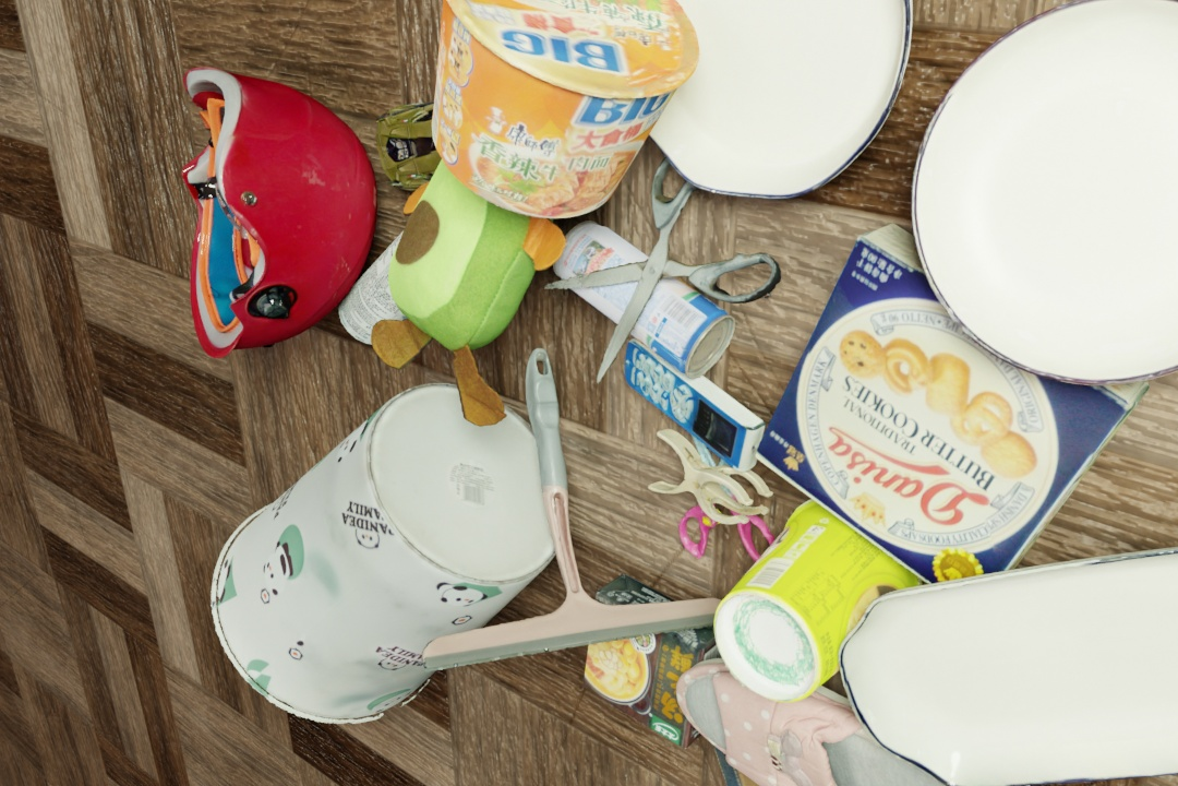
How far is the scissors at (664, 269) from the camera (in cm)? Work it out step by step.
Opposite edges: (547, 288), (779, 269)
Real span parallel to the image plane ≈ 15.9 cm
Span in pixels = √((779 − 547)² + (288 − 269)²) = 233 px
Focal length ≈ 1000 px
Depth = focal length × real span / span in pixels = 1000 × 15.9 / 233 = 68.2 cm
